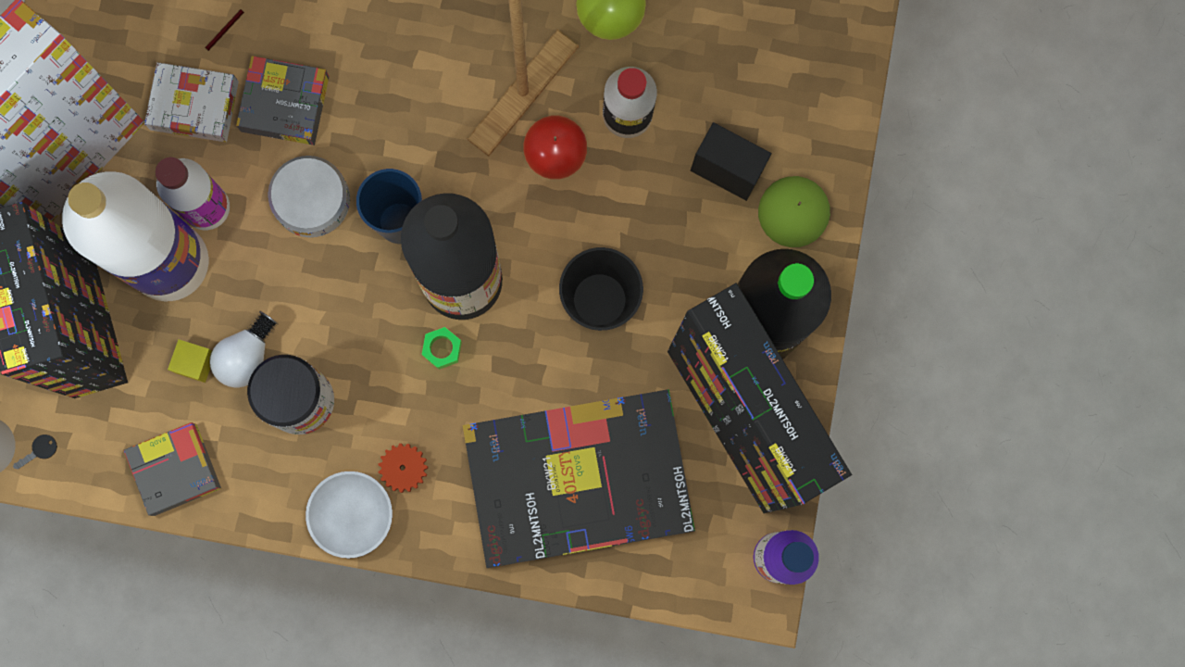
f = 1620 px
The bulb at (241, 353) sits 1.70 m from the camera.
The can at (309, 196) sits 1.74 m from the camera.
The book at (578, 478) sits 1.71 m from the camera.
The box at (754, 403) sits 1.46 m from the camera.
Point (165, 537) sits 2.49 m from the camera.
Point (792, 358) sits 1.76 m from the camera.
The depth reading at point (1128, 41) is 2.62 m.
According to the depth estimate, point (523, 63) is 1.67 m from the camera.
